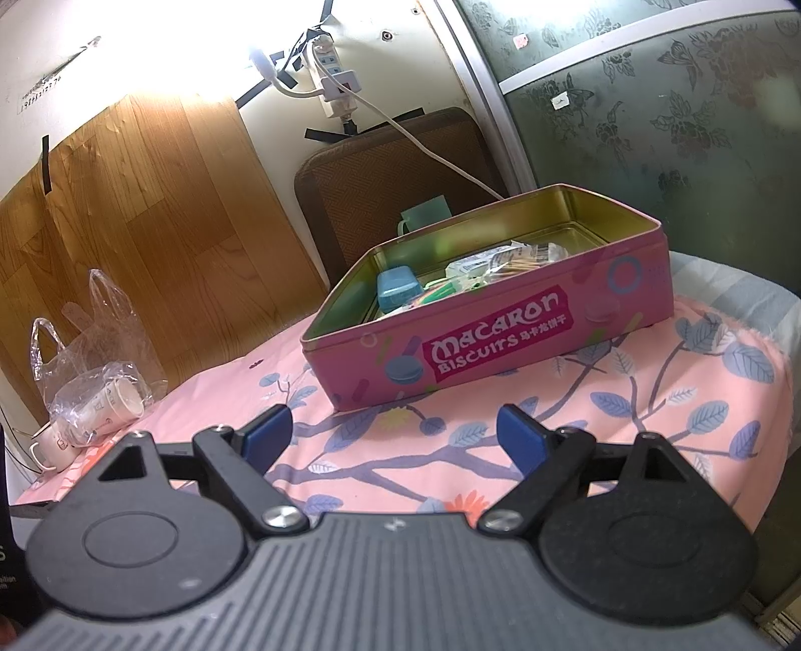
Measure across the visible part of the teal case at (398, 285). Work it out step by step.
Physical size ≈ 5.0 cm
Endpoints: (377, 296), (416, 278)
Size in the image = √((416 − 377)² + (296 − 278)²) = 43 px
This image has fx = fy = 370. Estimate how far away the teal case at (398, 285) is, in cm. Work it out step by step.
Distance = focal length × physical size / size in the image = 370 × 5.0 / 43 = 43.0 cm
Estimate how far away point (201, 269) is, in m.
0.592
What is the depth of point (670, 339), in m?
0.212
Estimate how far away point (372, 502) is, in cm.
20.9
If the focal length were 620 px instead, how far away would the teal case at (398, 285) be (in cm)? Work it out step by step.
Distance = focal length × physical size / size in the image = 620 × 5.0 / 43 = 72.1 cm
